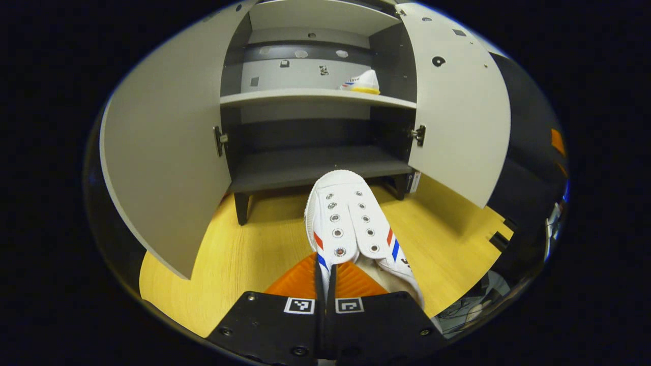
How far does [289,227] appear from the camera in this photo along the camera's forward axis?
0.343 metres

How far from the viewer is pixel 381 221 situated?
0.148 metres

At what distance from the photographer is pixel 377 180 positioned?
56.9 centimetres

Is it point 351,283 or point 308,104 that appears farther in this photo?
point 308,104

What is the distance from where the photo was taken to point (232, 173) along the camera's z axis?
327 millimetres

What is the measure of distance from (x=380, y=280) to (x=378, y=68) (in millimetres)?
706

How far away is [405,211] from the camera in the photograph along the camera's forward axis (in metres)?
0.402

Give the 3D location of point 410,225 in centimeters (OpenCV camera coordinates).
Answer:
(20.8, 11.4, 34.9)

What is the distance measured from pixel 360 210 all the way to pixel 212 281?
0.291m

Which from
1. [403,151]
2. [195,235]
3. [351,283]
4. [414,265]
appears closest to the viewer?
[351,283]

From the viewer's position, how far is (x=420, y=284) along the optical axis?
0.198m

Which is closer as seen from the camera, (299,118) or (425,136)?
(425,136)

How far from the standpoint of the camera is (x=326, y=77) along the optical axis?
1.585 feet

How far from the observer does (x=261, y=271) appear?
23.0 centimetres

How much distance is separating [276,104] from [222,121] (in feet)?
0.957

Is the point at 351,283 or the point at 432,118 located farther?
the point at 432,118

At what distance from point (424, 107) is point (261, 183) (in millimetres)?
429

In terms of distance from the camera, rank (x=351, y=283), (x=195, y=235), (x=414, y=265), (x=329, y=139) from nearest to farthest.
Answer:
(x=351, y=283) → (x=195, y=235) → (x=414, y=265) → (x=329, y=139)

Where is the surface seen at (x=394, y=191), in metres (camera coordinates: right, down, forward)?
(0.225, 0.025, 0.496)

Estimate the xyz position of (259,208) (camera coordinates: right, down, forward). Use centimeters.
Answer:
(-17.9, 7.1, 40.7)

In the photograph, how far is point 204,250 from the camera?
0.811 feet

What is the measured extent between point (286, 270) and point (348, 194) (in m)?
0.191

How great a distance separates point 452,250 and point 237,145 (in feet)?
2.096
